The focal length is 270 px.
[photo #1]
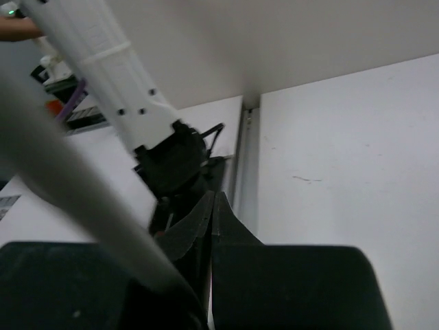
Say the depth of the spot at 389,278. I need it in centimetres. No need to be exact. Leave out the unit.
26
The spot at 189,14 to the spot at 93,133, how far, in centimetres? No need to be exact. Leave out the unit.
42
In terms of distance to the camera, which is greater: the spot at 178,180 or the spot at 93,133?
spot at 93,133
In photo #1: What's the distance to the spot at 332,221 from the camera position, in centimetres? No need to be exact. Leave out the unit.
32
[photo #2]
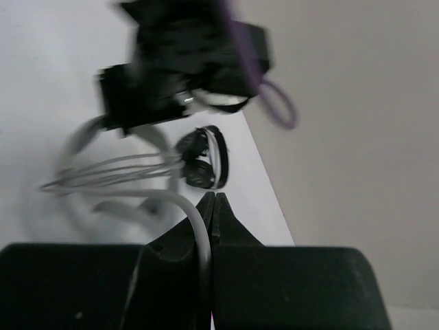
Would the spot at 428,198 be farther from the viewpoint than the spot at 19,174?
Yes
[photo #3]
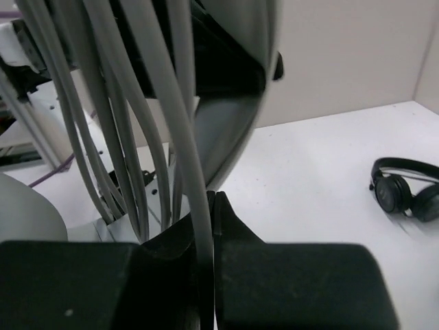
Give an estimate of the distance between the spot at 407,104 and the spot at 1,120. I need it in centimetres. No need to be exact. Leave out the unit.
142
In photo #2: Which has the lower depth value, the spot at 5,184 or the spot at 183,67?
spot at 183,67
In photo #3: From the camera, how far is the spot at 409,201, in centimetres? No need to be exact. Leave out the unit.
45
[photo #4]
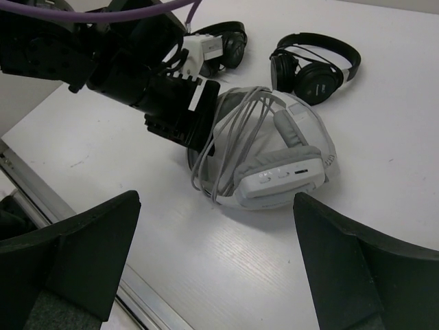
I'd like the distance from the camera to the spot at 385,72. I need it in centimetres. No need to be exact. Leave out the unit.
47
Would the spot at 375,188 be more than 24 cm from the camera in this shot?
Yes
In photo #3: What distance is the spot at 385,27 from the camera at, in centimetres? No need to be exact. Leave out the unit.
67
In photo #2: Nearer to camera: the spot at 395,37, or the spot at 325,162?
spot at 395,37
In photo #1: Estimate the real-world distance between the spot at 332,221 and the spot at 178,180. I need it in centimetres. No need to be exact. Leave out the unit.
19
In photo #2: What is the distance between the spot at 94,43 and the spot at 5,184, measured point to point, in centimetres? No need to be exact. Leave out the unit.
30
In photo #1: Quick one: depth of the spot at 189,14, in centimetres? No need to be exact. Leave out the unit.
50
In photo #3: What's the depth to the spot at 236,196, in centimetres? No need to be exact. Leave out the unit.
57
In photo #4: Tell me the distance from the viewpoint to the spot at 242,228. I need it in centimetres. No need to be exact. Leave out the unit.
39
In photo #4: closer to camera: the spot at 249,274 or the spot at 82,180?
spot at 249,274
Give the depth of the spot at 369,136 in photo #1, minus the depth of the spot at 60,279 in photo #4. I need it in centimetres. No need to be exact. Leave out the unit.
32
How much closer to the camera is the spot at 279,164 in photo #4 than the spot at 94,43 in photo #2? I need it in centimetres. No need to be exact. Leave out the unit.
19
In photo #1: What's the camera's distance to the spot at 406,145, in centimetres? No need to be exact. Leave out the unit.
37
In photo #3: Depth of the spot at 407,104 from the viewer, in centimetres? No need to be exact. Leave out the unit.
78
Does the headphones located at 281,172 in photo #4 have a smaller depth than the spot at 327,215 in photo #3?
Yes
